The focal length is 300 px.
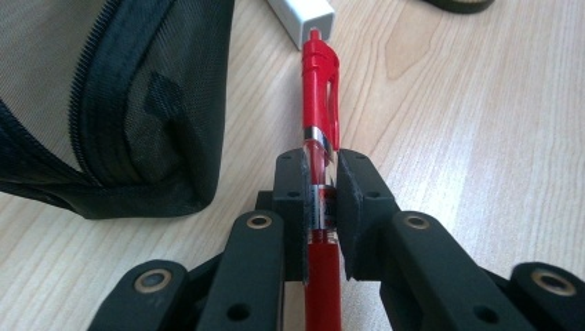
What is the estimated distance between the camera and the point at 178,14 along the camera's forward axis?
3.05 inches

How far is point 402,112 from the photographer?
146 mm

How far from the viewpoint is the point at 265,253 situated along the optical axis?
0.204ft

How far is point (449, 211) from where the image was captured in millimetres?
126

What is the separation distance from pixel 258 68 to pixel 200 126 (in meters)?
0.083

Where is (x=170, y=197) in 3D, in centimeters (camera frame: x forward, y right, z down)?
(10.4, -4.2, 1.1)

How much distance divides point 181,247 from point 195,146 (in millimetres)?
52

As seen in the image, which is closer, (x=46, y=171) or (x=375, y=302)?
(x=46, y=171)

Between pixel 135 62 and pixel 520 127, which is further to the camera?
pixel 520 127

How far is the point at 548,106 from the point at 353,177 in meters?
0.132

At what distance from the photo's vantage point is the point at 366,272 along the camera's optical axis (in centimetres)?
8.1

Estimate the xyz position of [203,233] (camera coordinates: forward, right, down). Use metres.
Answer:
(0.120, -0.036, 0.027)

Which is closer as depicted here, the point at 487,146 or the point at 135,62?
the point at 135,62

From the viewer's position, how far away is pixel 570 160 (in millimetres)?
136

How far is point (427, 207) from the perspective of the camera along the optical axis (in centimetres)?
12.6

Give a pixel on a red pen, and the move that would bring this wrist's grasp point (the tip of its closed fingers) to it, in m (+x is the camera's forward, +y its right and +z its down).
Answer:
(320, 117), offset (-0.008, 0.000, -0.024)

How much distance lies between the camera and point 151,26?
0.241ft
